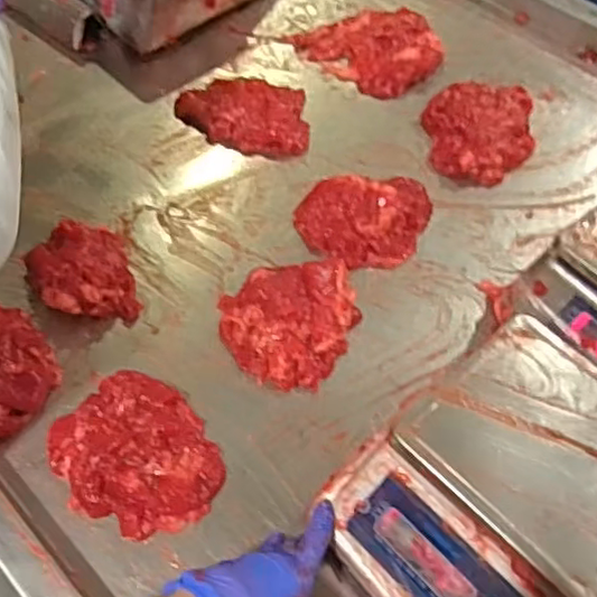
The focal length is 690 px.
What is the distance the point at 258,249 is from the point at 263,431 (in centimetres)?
23.8

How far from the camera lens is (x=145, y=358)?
0.719 meters

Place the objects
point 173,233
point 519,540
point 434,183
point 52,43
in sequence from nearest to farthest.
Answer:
1. point 519,540
2. point 173,233
3. point 434,183
4. point 52,43

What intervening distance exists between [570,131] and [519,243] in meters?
0.199

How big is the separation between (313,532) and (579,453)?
8.38 inches

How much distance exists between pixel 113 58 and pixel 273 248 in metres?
0.409

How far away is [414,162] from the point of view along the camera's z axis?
3.021 ft

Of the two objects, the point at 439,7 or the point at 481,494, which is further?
the point at 439,7

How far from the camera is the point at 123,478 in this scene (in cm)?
61.8

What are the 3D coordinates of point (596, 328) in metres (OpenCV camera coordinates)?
(0.286, 0.032, 0.738)

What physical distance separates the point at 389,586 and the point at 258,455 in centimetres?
17.3

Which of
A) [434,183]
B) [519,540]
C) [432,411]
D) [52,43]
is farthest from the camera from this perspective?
[52,43]

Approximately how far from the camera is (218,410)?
69.7 centimetres

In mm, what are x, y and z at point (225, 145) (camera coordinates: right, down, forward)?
(-99, -199, 916)

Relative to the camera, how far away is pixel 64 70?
98.6 centimetres

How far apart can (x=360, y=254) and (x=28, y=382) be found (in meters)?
0.401

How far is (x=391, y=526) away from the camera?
575 mm

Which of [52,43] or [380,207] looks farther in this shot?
[52,43]

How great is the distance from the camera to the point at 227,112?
2.991ft

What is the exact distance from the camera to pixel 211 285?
0.796m

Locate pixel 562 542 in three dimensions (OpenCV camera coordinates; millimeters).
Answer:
(184, 175, 520)

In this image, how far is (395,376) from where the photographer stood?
0.749m

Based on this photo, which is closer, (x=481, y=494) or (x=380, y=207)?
(x=481, y=494)
